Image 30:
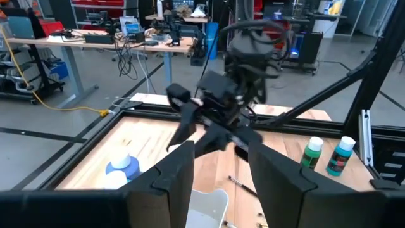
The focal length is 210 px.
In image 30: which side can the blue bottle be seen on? left
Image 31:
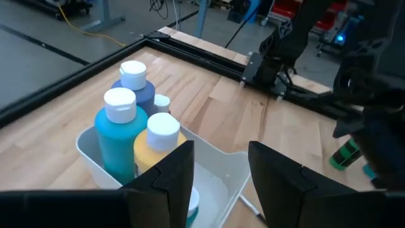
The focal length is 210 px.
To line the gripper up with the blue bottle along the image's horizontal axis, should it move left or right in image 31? left
